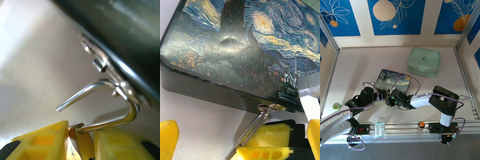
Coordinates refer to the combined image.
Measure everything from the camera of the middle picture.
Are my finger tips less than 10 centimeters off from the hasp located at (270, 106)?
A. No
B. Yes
B
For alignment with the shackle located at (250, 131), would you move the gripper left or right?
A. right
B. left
A
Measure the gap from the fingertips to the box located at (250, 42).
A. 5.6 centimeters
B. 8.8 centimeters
B
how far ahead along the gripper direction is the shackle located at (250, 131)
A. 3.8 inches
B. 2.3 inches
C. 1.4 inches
B
